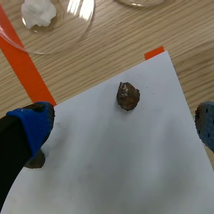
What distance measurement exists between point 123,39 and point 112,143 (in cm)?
10.3

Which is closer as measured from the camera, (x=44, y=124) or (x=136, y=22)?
(x=44, y=124)

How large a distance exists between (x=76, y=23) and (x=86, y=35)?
0.044 feet

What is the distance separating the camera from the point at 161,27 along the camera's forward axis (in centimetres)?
16.1

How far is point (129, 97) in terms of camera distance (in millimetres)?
152

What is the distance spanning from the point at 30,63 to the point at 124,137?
0.116 m

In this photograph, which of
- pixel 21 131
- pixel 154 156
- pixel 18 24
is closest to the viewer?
pixel 21 131

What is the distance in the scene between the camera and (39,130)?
95 mm

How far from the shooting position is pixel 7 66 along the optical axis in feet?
0.536

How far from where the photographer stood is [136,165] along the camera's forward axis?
188 mm

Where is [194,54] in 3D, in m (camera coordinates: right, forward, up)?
(0.084, 0.167, 0.050)

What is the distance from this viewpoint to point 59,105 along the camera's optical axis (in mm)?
172

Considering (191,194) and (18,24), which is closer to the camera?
(18,24)

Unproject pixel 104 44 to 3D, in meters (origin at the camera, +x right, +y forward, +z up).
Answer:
(-0.003, 0.162, 0.057)

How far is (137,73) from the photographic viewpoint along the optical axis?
0.168m

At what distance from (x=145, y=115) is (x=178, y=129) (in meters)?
0.039

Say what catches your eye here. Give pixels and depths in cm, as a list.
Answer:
- white paper sheet (113, 169): 18.9 cm

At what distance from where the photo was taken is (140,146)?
0.604 feet
